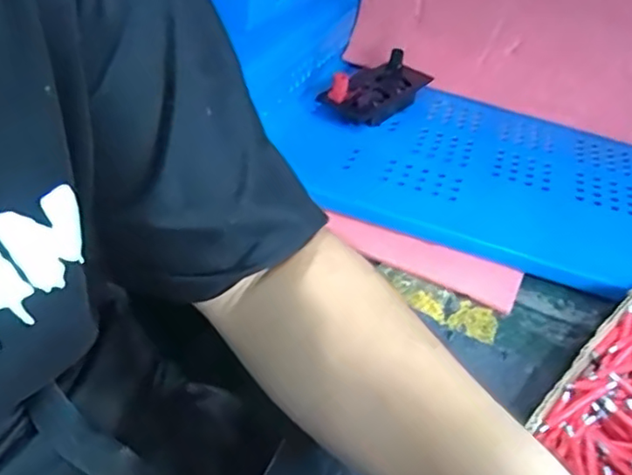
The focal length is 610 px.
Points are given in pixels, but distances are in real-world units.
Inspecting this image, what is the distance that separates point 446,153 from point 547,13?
215mm

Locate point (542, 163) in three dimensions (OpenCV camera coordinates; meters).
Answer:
(0.211, -0.069, 0.568)

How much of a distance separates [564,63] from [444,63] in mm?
127

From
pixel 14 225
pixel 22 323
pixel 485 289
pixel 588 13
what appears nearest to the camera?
pixel 14 225

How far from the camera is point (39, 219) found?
0.797 feet

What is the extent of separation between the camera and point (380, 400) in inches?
9.88

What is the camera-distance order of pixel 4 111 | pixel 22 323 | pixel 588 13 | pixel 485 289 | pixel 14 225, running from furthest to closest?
pixel 588 13 > pixel 485 289 > pixel 22 323 > pixel 14 225 > pixel 4 111

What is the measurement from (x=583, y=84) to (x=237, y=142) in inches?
20.22

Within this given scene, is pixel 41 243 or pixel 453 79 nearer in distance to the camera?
pixel 41 243

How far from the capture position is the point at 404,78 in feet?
2.061

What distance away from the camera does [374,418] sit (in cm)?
25.2

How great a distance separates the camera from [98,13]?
0.215m

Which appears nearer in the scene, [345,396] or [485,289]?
[345,396]

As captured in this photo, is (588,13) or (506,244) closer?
(506,244)

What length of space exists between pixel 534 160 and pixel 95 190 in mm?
445

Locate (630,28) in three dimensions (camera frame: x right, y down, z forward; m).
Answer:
(0.322, -0.214, 0.622)

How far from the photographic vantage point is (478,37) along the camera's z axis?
673 millimetres

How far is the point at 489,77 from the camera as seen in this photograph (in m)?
0.684

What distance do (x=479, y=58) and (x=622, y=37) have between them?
144mm

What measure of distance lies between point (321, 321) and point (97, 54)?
0.148m

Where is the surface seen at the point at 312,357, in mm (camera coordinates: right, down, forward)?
(-2, 56, 283)

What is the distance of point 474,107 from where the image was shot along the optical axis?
2.152 feet

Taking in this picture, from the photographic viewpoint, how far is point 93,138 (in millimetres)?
238
